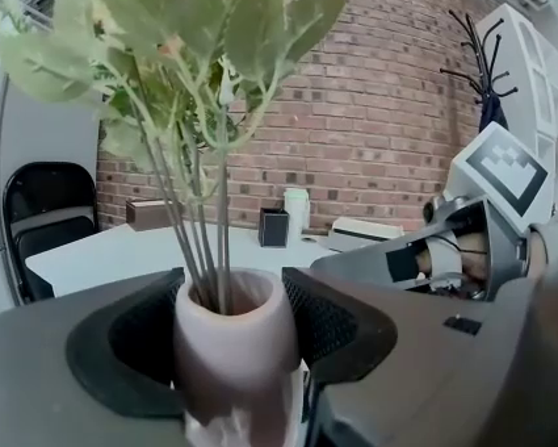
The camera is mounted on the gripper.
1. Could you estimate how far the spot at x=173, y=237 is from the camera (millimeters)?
About 663 mm from the camera.
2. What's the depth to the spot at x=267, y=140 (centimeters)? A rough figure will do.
That's 79 cm.
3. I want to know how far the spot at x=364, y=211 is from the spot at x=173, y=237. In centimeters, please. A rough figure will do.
Best guess: 80 cm.
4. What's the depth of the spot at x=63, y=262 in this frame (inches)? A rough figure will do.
Around 13 in.
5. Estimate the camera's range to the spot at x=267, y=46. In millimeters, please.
Its depth is about 55 mm.
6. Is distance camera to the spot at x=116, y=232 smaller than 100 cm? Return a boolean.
true
